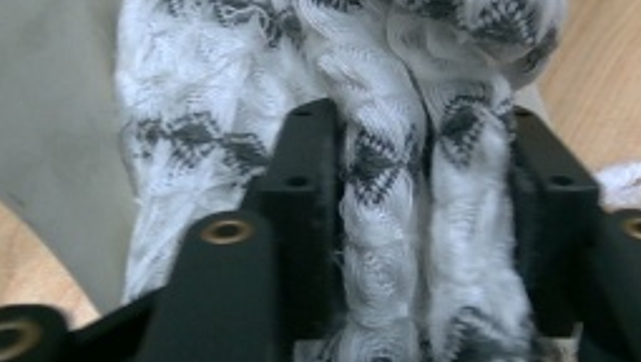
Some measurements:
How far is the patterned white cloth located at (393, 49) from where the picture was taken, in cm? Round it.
The patterned white cloth located at (393, 49) sits about 9 centimetres away.
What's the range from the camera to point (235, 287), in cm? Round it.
6 centimetres or so.
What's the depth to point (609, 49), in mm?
Its depth is about 122 millimetres.
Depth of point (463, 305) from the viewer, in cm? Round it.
Around 8 centimetres.
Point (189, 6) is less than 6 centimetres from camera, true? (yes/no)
No.
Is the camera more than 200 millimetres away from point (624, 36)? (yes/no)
No.
